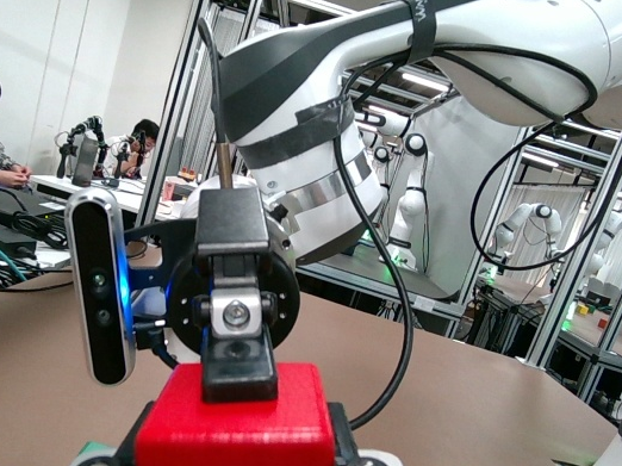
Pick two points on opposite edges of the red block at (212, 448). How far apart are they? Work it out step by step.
Physical span ≈ 4.5 cm
Opposite edges: (136, 448), (334, 448)
Apparent span = 334 - 136 = 198 px
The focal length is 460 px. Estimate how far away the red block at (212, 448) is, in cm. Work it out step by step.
Distance from the camera = focal length × physical span / apparent span = 460 × 4.5 / 198 = 10.5 cm
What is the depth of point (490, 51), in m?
0.409
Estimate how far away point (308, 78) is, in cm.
35.3
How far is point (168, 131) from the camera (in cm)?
137.5
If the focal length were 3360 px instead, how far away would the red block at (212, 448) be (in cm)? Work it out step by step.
Distance from the camera = focal length × physical span / apparent span = 3360 × 4.5 / 198 = 76.4 cm
